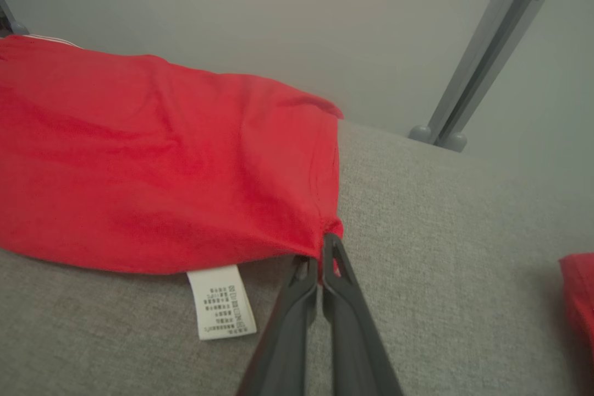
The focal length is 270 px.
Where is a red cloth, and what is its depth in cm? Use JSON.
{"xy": [151, 165], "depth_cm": 17.6}
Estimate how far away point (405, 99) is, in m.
0.54
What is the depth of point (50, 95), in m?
0.20
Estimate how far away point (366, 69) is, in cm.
51.3
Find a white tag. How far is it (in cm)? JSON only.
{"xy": [221, 279], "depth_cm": 13.5}
